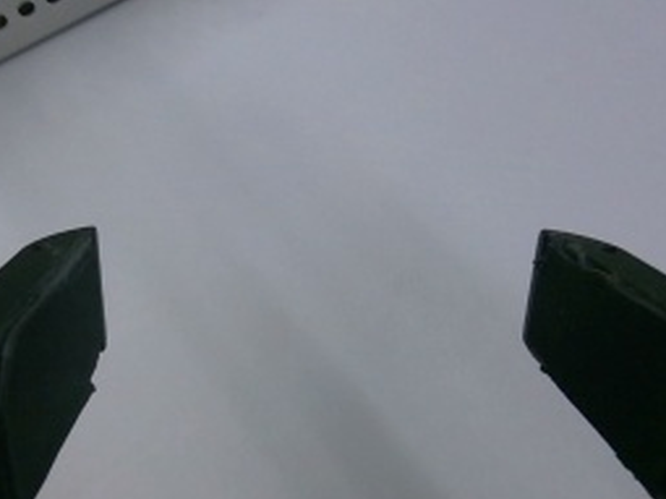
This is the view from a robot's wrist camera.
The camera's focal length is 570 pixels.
camera depth of the point at (523, 173)	26.9 cm
the point at (241, 283) vs the point at (602, 19) closest	the point at (241, 283)
the point at (340, 408) camera range	21.8 cm
depth of the point at (111, 283)	23.3 cm
the point at (390, 291) depth value	24.0 cm
depth reading for the point at (186, 306)	23.1 cm
est. distance the point at (523, 173) to the point at (602, 19)	11.4 cm
